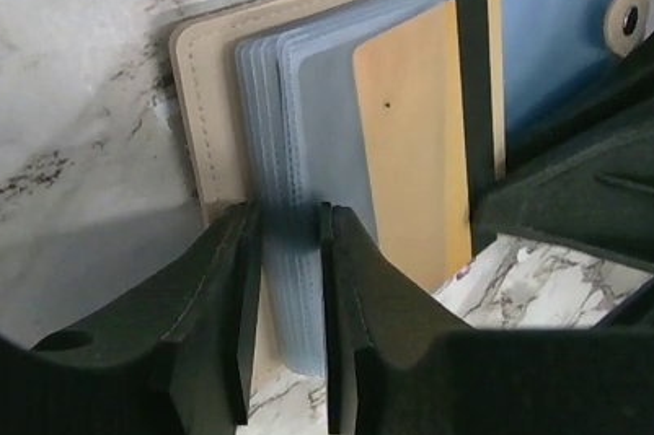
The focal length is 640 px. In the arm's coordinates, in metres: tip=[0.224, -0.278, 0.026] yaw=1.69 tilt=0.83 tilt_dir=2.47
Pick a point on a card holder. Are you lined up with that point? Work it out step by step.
Card holder: pixel (206, 92)
Where the gripper would land if it went straight down: (289, 220)
Error right in the picture ≈ -0.014 m
Error up in the picture ≈ 0.031 m
Picture right, in the arm's axes = (cos(yaw), sin(yaw)) = (cos(1.69), sin(1.69)) = (-0.119, 0.993)
Picture up, in the arm's axes = (-sin(yaw), cos(yaw)) = (-0.993, -0.119)
Move = error right × picture right + error up × picture up = -0.014 × (-0.119, 0.993) + 0.031 × (-0.993, -0.119) = (-0.029, -0.018) m
Target = tip + move = (0.224, -0.278) + (-0.029, -0.018) = (0.195, -0.296) m
Distance to move = √((-0.029)² + (-0.018)²) = 0.034 m
Lined up (within 0.02 m)? 0.034 ≥ 0.02, so no
